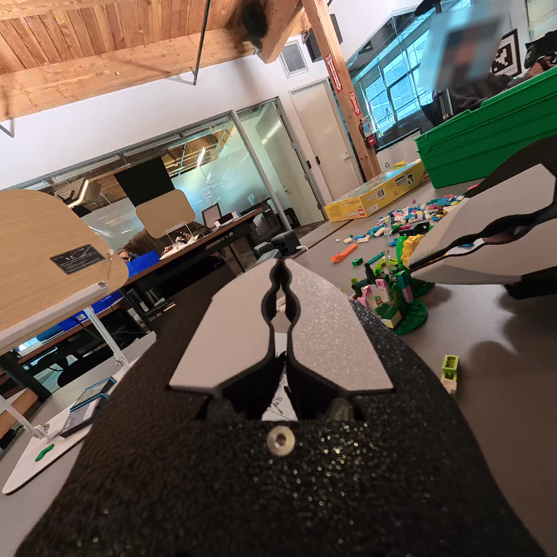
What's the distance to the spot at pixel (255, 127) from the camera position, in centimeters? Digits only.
439.8
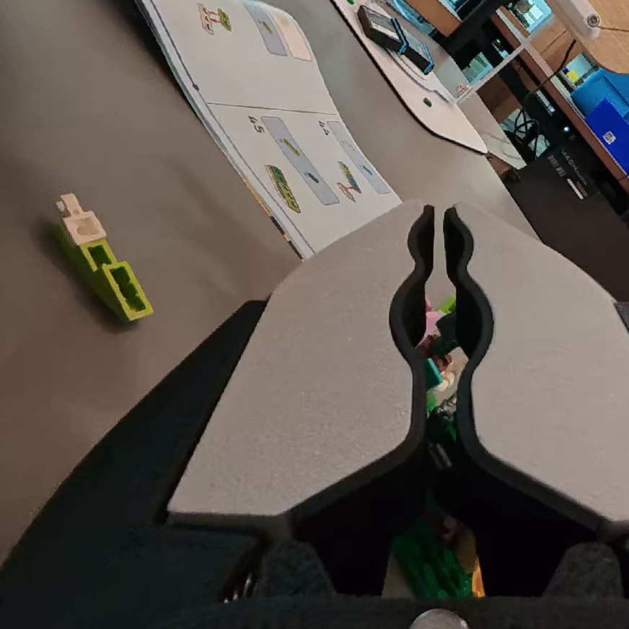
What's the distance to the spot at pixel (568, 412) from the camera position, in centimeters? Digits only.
7.3
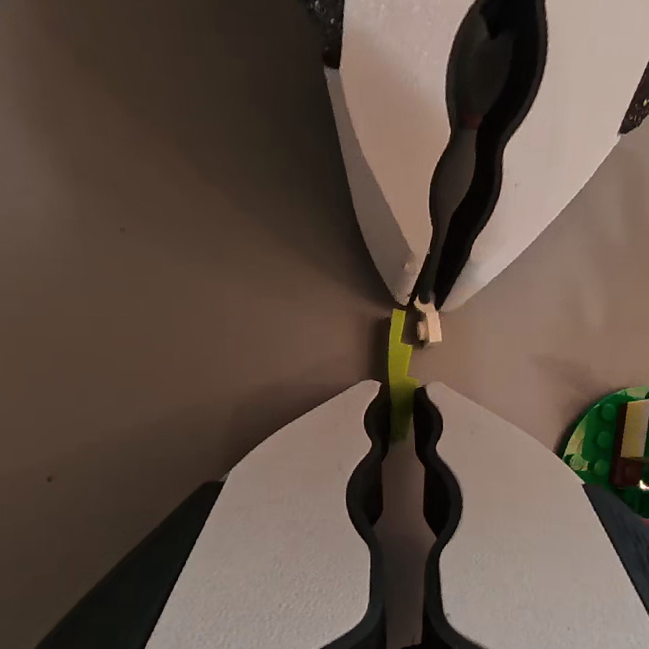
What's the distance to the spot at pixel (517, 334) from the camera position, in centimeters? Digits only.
16.0
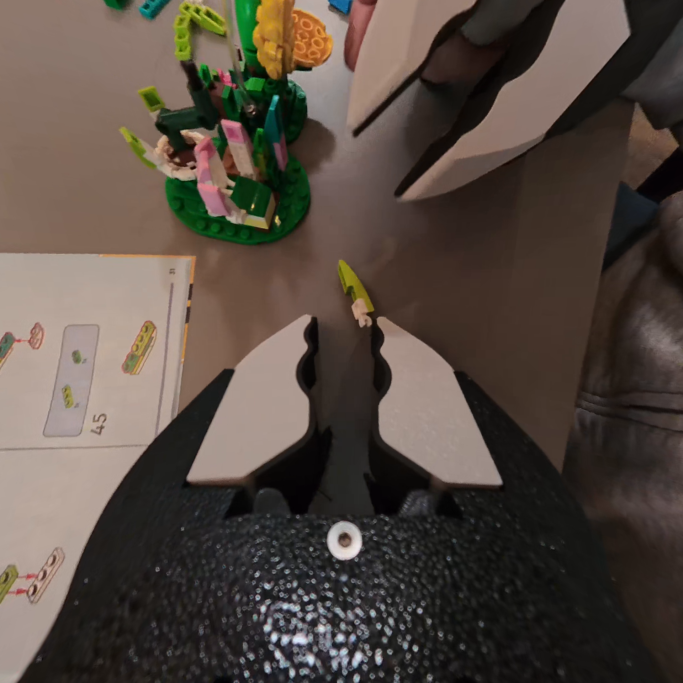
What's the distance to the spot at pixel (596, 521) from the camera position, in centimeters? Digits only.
16.2
